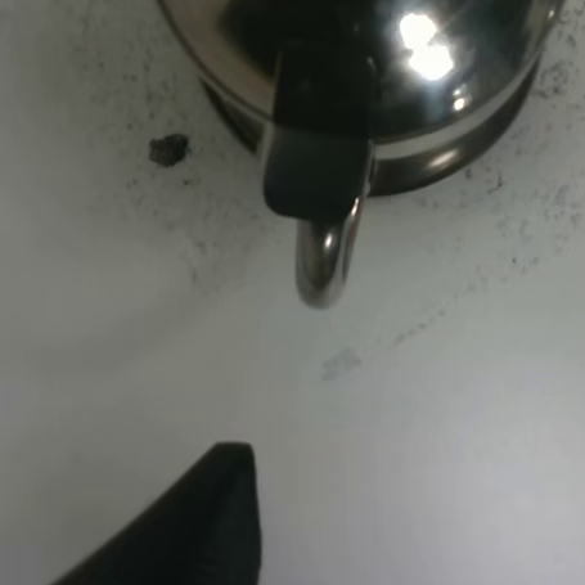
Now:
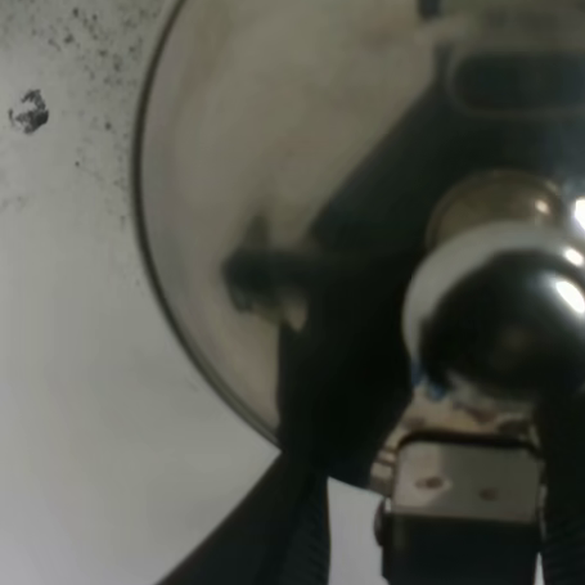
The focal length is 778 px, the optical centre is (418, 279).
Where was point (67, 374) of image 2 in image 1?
[10, 145]
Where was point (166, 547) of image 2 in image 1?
[43, 320]
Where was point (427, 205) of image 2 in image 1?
out of view
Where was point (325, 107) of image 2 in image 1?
out of view
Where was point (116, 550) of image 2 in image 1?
out of view
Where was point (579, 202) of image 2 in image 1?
out of view
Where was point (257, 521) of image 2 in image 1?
on the gripper
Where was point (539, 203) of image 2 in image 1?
out of view
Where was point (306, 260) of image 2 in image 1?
out of view
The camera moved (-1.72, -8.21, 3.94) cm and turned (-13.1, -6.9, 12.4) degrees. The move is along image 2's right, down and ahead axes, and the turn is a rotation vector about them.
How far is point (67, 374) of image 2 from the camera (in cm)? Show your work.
Same point in image 1: (10, 145)
Lens distortion: small
Corrected for the turn = (10, 145) rotated by (13.1, 6.9, -12.4) degrees = (67, 49)
Parallax in y = 49 - 374 = -325 px
Pixels from centre = 49 - 279 = -230 px
Depth = (focal length * move down - pixels from centre * move ahead) / parallax = (778 * (-8.21) - (-230) * 3.94) / (-325) = (-6387.38 - (-906.2)) / (-325) = -5481.18 / (-325) = 16.9 cm
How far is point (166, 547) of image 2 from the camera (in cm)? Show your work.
Same point in image 1: (43, 320)
Lens distortion: small
Corrected for the turn = (43, 320) rotated by (13.1, 6.9, -12.4) degrees = (149, 211)
Parallax in y = 211 - 547 = -336 px
Pixels from centre = 211 - 279 = -68 px
Depth = (focal length * move down - pixels from centre * move ahead) / parallax = (778 * (-8.21) - (-68) * 3.94) / (-336) = (-6387.38 - (-267.92)) / (-336) = -6119.46 / (-336) = 18.2 cm
